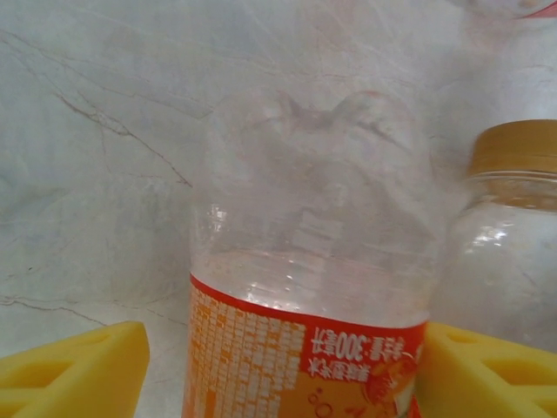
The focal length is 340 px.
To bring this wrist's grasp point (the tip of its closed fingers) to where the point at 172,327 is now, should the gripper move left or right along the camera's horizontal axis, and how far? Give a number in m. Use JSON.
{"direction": "left", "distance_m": 0.034}

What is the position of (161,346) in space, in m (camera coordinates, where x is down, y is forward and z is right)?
(0.045, 0.113, -0.037)

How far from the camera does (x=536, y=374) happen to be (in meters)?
0.067

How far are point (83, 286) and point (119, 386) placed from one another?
4.2 centimetres

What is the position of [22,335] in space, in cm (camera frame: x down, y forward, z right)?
(3.8, 10.3, -7.7)

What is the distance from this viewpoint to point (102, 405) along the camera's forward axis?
7.1cm

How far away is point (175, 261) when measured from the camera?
11.4cm

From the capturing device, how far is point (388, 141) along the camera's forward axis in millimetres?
133

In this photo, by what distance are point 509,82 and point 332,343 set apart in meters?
0.146

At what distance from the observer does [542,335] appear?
0.149 metres

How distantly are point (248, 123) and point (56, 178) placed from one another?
6.4cm

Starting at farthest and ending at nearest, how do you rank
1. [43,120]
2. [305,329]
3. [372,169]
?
[372,169] > [43,120] > [305,329]

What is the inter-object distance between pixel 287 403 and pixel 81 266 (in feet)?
0.255

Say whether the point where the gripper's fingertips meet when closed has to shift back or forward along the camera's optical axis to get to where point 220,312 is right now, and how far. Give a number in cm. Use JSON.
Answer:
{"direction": "back", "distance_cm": 2.0}

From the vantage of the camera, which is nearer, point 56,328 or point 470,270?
point 56,328

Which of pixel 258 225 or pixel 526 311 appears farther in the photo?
pixel 526 311

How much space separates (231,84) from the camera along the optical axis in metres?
0.119

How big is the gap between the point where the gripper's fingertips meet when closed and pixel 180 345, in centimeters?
4.0

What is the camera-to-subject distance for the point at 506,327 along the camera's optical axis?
0.145 meters

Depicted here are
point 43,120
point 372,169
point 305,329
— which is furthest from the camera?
point 372,169

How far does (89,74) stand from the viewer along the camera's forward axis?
10.8 cm

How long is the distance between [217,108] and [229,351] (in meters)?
0.080

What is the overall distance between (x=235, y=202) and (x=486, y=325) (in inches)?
4.62

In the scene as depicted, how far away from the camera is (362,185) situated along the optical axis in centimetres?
13.0

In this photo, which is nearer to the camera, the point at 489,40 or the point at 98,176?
the point at 98,176

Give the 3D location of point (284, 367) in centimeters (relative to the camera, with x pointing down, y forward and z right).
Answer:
(3.1, 6.8, 0.2)

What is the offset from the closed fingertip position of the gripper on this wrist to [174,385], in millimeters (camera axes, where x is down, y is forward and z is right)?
(23, 21, -34)
